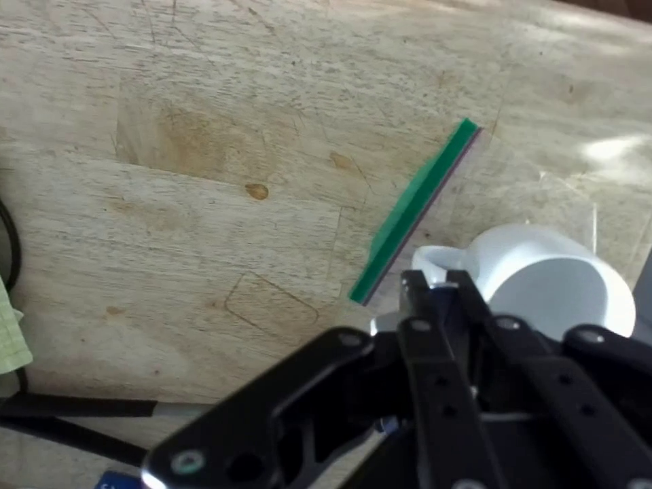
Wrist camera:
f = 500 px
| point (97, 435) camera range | 44.3 cm |
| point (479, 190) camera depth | 37.6 cm |
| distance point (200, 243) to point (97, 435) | 20.1 cm |
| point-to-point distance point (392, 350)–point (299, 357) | 2.5 cm |
